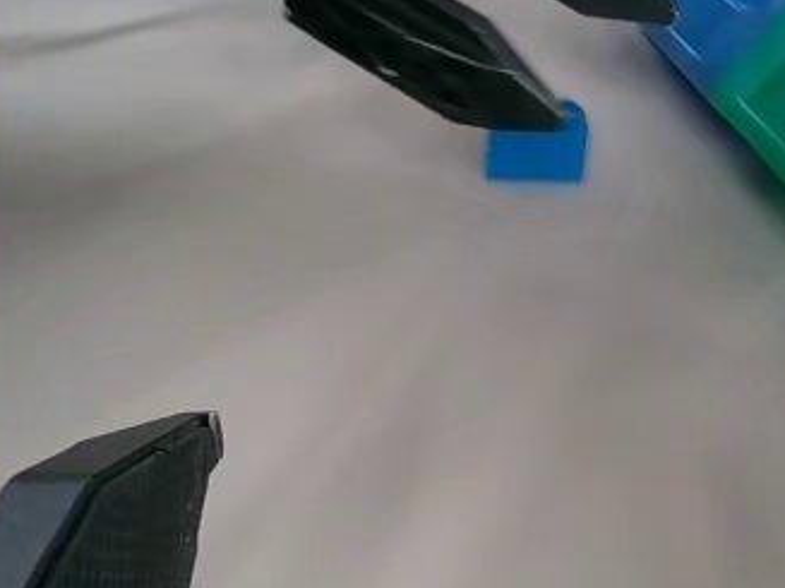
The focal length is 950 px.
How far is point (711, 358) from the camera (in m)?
0.240
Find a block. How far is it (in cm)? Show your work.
Location: (536, 152)
Endpoints: (486, 141), (591, 141)
Apparent span = 591 − 486 = 105 px
True span ≈ 3.2 cm
Depth = focal length × true span / apparent span = 950 × 3.2 / 105 = 29.0 cm
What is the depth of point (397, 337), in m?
0.239
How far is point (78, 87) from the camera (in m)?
0.315
